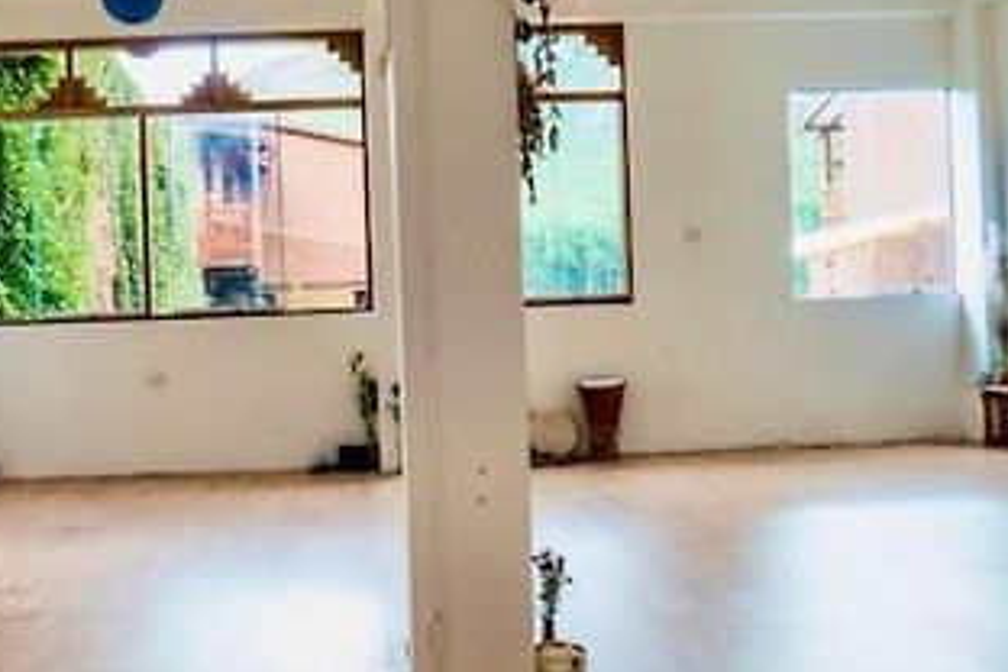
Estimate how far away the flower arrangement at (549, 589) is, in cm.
340.4
